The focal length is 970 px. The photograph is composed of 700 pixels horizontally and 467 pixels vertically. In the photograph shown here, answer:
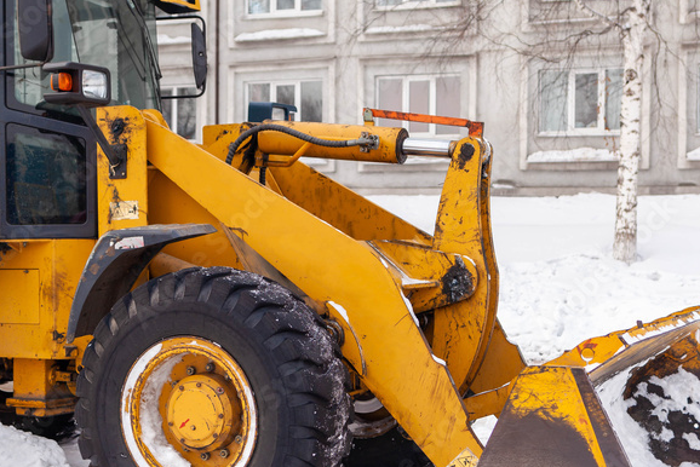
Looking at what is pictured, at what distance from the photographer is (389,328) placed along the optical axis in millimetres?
3961

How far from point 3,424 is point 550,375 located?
3.83 meters

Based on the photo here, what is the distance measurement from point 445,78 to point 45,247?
57.0 ft

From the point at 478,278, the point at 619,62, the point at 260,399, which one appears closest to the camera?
the point at 260,399

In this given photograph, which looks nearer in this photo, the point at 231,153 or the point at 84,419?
the point at 84,419

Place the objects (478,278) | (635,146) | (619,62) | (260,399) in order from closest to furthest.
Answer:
(260,399) → (478,278) → (635,146) → (619,62)

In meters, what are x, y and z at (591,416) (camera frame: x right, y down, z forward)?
(0.84, 0.64, 3.38)

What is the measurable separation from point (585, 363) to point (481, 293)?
1.05m

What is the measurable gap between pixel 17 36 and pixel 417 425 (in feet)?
8.93

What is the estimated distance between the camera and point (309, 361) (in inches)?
148

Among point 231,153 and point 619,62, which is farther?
point 619,62

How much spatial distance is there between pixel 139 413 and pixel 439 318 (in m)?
1.54

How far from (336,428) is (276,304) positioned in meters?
0.54

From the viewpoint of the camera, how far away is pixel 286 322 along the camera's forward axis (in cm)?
379

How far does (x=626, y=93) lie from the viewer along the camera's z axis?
46.3ft

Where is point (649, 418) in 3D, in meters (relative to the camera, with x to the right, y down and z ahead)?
(1.47, 0.91, 4.81)

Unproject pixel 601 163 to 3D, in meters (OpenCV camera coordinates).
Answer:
(5.12, -1.42, 20.03)

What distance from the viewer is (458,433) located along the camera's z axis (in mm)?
3743

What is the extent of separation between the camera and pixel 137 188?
4.59 meters

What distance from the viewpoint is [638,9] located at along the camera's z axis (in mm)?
13817

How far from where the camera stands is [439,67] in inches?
821

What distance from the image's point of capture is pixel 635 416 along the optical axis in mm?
4791

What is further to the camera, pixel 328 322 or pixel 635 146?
pixel 635 146
